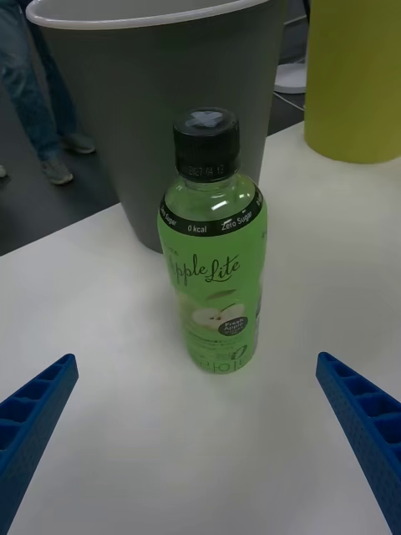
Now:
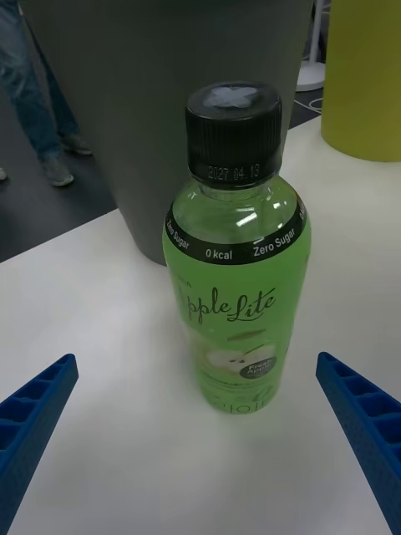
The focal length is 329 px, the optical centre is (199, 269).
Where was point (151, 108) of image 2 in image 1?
[149, 118]
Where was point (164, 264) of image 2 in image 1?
[161, 251]
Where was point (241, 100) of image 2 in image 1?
[211, 122]
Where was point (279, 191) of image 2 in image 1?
[243, 185]
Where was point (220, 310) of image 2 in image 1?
[200, 272]
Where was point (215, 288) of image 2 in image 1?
[195, 255]
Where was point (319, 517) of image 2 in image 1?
[282, 449]
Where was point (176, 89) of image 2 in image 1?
[170, 104]
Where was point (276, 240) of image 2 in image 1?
[238, 219]
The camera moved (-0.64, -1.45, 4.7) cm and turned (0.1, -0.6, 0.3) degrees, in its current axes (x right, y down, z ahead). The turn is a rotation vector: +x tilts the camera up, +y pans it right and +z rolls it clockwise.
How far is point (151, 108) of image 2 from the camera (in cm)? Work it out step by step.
Same point in image 1: (149, 118)
Lens distortion: small
Without the rotation = (149, 118) rotated by (-0.1, 0.6, -0.3) degrees = (152, 119)
Shift in y = 119 - 108 = 11 px
Pixels from centre = 119 - 269 = -150 px
Depth = (focal length × move down - pixels from centre × move ahead) / shift = (329 × (-1.45) - (-150) × 4.7) / 11 = (-477.05 - (-705)) / 11 = 227.95 / 11 = 20.7 cm
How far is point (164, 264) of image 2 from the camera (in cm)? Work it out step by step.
Same point in image 1: (161, 251)
Lens distortion: small
Without the rotation = (161, 251) rotated by (-0.1, 0.6, -0.3) degrees = (164, 252)
Shift in y = 252 - 264 = -12 px
Pixels from centre = 252 - 269 = -17 px
Depth = (focal length × move down - pixels from centre × move ahead) / shift = (329 × (-1.45) - (-17) × 4.7) / (-12) = (-477.05 - (-79.9)) / (-12) = -397.15 / (-12) = 33.1 cm
